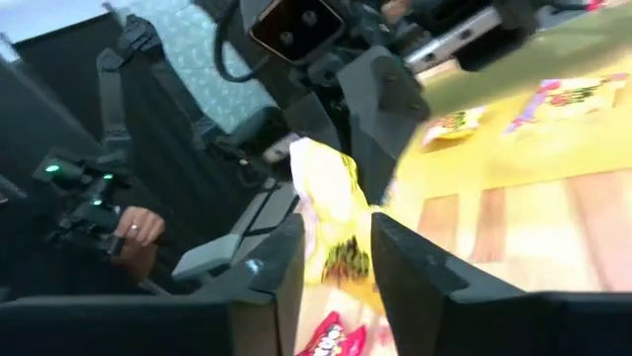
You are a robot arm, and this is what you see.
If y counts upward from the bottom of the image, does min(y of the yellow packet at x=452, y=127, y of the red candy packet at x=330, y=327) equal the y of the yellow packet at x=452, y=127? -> no
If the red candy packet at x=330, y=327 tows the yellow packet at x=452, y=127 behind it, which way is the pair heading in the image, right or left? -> left
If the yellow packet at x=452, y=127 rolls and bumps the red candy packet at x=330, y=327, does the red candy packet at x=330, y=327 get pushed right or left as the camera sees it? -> left
